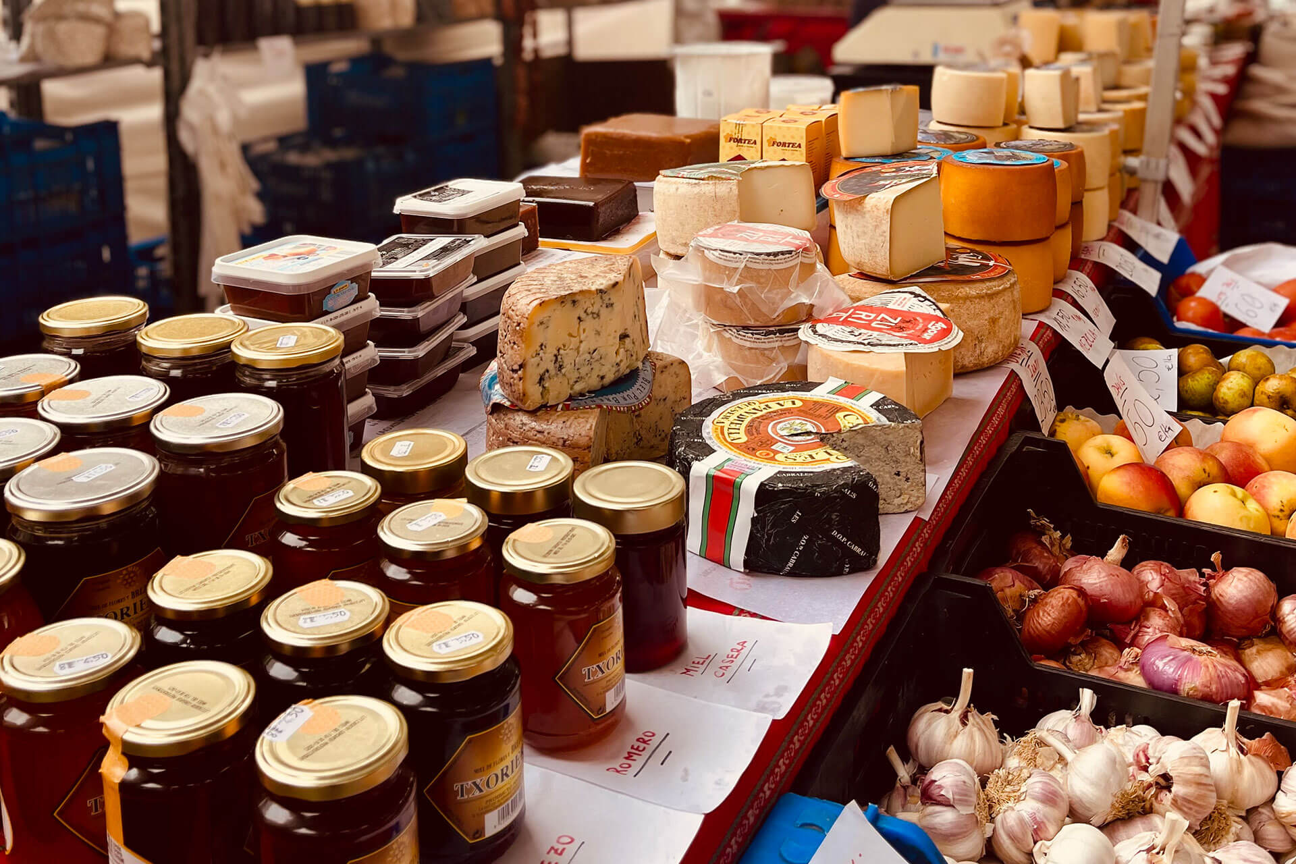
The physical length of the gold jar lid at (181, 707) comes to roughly 2.8 inches.
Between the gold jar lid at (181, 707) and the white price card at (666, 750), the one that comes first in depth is the gold jar lid.
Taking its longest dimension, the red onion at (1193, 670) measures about 3.1 inches.
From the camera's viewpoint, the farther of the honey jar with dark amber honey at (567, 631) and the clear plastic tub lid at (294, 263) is the clear plastic tub lid.
